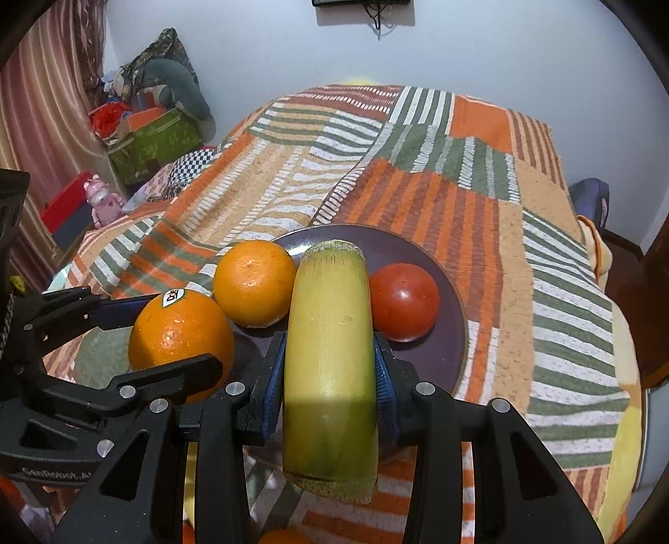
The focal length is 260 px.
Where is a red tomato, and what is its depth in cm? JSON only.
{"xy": [402, 291], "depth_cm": 14.4}
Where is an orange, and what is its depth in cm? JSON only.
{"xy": [254, 278], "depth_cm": 16.5}
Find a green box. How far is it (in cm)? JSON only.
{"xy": [154, 146], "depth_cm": 100.3}
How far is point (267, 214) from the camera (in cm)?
26.8
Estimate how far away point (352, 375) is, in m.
0.089
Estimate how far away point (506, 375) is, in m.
0.137
